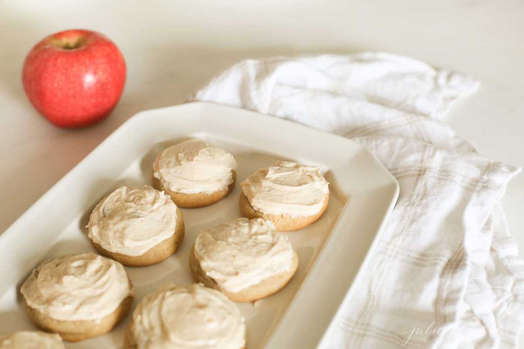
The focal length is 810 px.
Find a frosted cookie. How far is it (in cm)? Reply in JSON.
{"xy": [78, 295], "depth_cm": 46.1}
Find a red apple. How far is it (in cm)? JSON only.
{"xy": [74, 77], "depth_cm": 59.1}
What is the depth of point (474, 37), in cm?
76.2
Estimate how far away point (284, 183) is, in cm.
53.3
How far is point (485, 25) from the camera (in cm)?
77.6
